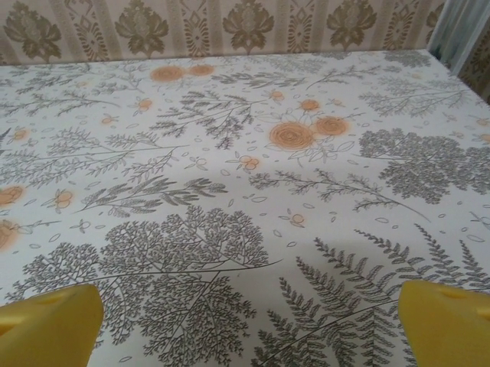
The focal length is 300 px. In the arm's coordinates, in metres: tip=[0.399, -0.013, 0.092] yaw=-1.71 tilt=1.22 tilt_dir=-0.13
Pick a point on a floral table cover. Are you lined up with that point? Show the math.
Floral table cover: pixel (249, 206)
Going straight down, the gripper lands at: (252, 364)
Offset right in the image ≈ 0.000 m
Offset up in the image ≈ 0.102 m
Image right, in the arm's axes = (cos(yaw), sin(yaw)) = (cos(-1.71), sin(-1.71)) = (-0.139, -0.990)
Image up, in the arm's axes = (-sin(yaw), cos(yaw)) = (0.990, -0.139)
Move = offset right × image right + offset up × image up = 0.000 × (-0.139, -0.990) + 0.102 × (0.990, -0.139) = (0.101, -0.014) m
Goal = tip + move = (0.399, -0.013) + (0.101, -0.014) = (0.500, -0.027) m
Length of the move = √(0.101² + (-0.014)²) = 0.102 m
Lined up (within 0.02 m)? 0.102 ≥ 0.02, so no
